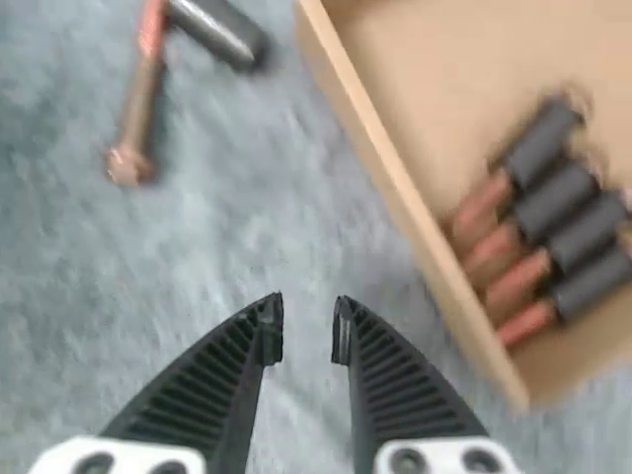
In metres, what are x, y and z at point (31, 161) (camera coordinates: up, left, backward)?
(0.029, 0.113, -0.172)

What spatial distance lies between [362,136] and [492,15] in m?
0.097

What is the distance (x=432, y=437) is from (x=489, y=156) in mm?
147

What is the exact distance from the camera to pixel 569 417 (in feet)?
0.653

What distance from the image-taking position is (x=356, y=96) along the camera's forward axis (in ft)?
0.475

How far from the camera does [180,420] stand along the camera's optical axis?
0.084m

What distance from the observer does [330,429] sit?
0.186 meters

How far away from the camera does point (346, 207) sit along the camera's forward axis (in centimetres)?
18.5

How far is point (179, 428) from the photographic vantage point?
0.082 metres

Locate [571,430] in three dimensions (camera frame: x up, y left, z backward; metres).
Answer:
(-0.086, -0.110, -0.199)

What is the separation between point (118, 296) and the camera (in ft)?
0.576

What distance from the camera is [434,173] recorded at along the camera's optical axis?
0.194 metres

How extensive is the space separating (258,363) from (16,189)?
5.05 inches

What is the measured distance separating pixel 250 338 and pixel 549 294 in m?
0.135
